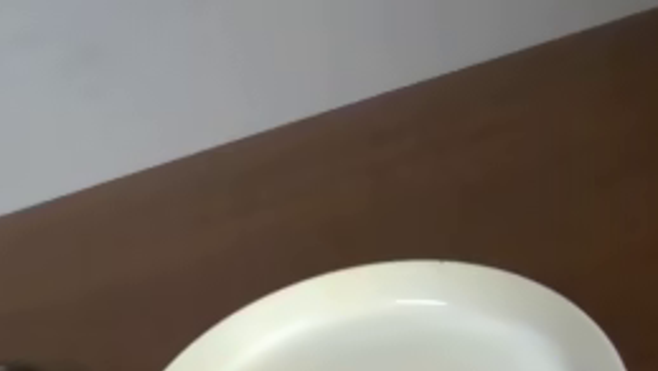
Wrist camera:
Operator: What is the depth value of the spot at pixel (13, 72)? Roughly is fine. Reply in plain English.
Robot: 0.57m.
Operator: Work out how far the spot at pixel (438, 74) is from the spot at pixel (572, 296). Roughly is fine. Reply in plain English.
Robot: That's roughly 0.28m.
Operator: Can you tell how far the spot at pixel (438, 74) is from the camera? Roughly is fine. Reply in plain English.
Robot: 0.63m, roughly.
